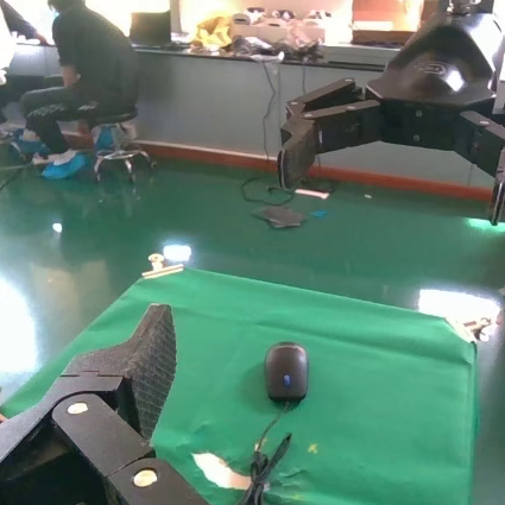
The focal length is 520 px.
Measured along its longest side, the black mouse seen at <286, 372> is about 8.2 cm.
Side to side, the width of the black mouse seen at <286, 372> is about 5.8 cm.
From where the picture was taken, the black mouse seen at <286, 372> is about 69.2 cm away.
